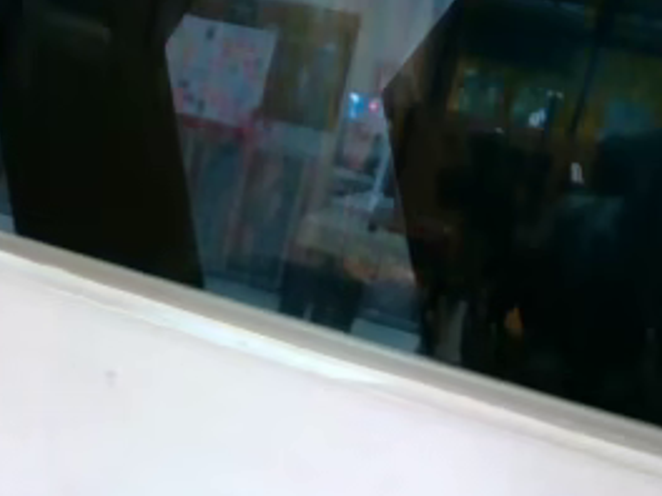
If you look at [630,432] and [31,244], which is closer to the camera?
[630,432]

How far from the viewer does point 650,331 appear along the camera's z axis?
70.9 centimetres

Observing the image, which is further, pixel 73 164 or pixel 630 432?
pixel 73 164

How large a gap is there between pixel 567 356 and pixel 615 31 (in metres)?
0.266

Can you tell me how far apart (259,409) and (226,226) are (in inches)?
6.72

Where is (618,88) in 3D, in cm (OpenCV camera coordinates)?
(22.2, -12.6, 69.6)

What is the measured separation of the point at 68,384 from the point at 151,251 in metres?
0.152

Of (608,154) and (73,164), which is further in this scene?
(73,164)

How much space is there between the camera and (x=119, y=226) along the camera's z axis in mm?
776

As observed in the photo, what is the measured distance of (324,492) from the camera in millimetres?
721

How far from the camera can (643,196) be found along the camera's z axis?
2.299 ft

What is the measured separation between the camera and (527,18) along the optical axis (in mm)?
702

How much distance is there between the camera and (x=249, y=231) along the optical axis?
75.5 centimetres

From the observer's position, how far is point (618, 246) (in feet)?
2.318

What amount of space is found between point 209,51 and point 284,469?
38.6cm

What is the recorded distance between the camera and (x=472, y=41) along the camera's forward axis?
0.710m

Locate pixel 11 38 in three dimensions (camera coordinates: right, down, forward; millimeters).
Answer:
(-321, -211, 778)

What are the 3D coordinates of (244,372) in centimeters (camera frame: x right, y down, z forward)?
(-8.0, 11.1, 72.6)

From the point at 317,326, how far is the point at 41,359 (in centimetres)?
27.1

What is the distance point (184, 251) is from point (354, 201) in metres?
0.168

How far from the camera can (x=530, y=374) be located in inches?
28.62
